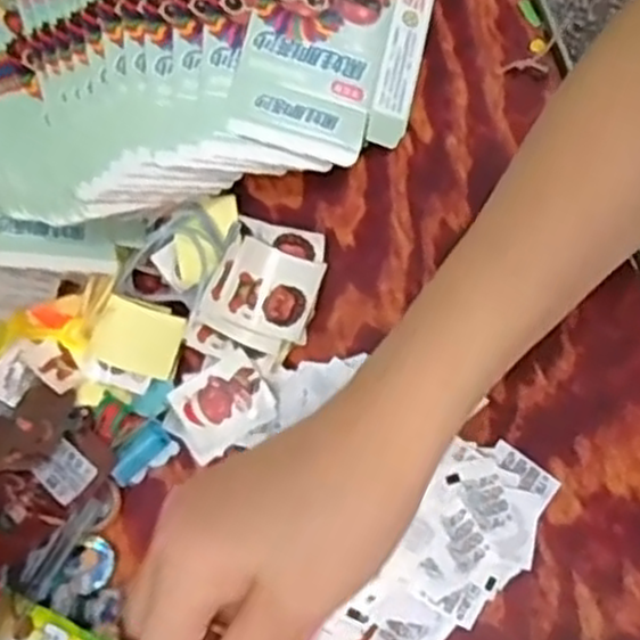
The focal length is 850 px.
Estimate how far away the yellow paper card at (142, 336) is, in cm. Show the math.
Edge pixels: (93, 327), (178, 352)
Real span ≈ 4.0 cm
Span in pixels = √((178 − 93)² + (352 − 327)²) = 89 px
Depth = focal length × real span ÷ span in pixels = 850 × 4.0 ÷ 89 = 38.2 cm
